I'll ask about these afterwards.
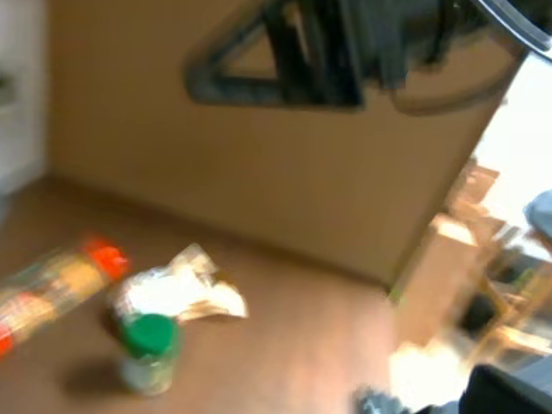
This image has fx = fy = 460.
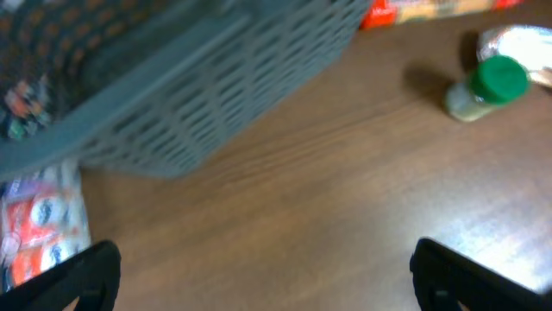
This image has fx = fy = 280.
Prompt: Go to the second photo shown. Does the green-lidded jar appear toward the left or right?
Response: right

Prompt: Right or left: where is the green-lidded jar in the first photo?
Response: left

